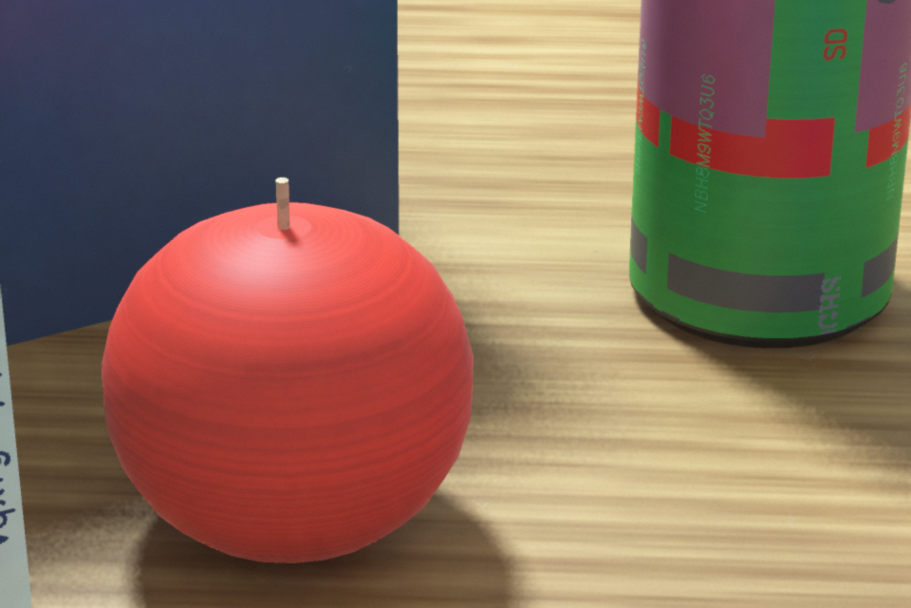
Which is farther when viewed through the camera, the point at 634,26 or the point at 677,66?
the point at 634,26

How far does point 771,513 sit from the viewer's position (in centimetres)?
49.0

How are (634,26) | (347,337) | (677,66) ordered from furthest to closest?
1. (634,26)
2. (677,66)
3. (347,337)

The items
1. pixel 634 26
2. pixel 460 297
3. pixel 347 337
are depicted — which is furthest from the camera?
pixel 634 26

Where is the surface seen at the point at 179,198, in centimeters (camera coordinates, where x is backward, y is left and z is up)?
(-56.2, 6.8, 2.6)

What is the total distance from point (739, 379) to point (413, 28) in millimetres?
244

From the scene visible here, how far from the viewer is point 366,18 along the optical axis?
1.862ft

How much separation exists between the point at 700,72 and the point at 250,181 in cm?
11.8

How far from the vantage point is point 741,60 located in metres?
0.518

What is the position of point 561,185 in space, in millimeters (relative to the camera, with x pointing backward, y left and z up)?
(-637, -29, 33)

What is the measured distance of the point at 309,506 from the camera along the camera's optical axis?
0.440 metres

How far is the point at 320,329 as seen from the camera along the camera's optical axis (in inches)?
17.10

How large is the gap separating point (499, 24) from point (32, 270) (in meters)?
0.245

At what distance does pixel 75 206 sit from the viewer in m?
0.548

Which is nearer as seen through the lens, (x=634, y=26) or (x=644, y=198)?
(x=644, y=198)

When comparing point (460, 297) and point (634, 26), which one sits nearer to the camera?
point (460, 297)

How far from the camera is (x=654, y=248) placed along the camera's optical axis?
1.826 feet

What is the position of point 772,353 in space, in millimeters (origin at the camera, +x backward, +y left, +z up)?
(-553, -77, -12)

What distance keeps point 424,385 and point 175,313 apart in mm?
50

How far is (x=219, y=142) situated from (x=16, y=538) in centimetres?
18.7

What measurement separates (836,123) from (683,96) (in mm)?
36

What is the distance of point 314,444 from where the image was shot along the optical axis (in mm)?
434

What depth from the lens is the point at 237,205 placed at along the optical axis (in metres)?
0.571
